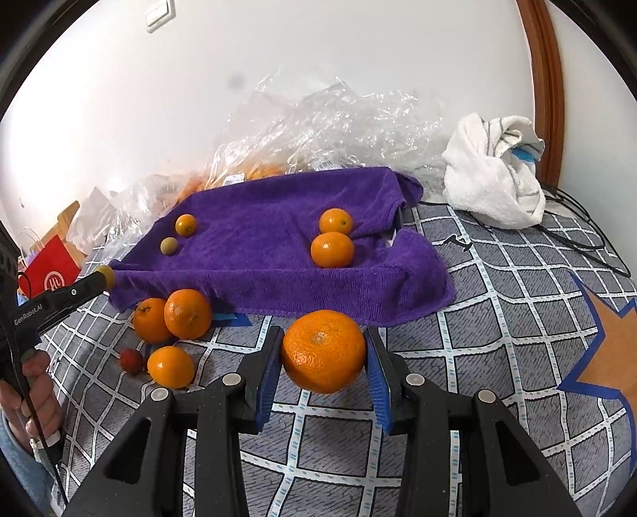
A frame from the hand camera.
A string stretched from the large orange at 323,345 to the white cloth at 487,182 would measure 22 cm.
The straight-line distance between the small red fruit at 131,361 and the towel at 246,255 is 16 cm.
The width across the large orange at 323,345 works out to 4 cm.
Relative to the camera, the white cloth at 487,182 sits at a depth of 19 cm.
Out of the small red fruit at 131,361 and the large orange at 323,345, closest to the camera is the large orange.
